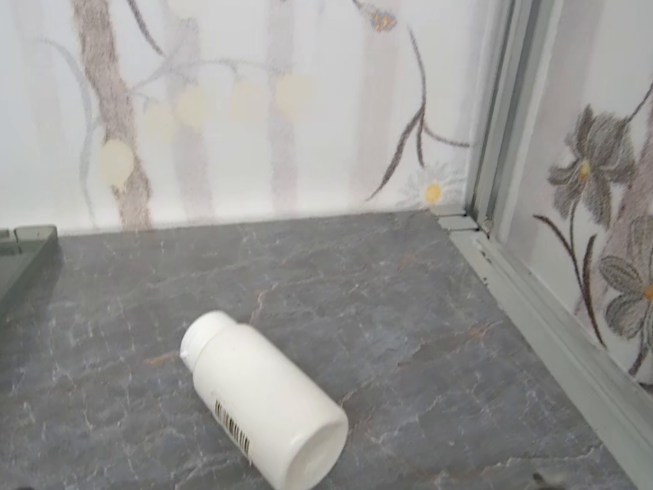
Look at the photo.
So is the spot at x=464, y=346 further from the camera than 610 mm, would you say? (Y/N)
N
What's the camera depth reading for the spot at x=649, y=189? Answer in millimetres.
374
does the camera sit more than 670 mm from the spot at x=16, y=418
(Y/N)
N
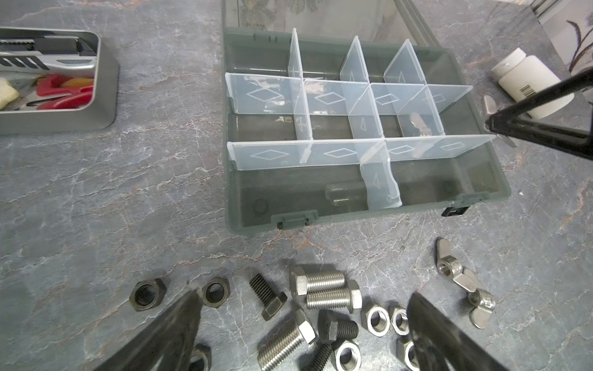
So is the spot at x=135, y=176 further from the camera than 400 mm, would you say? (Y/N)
N
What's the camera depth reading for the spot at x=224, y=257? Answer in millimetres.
193
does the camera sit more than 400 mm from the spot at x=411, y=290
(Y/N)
N
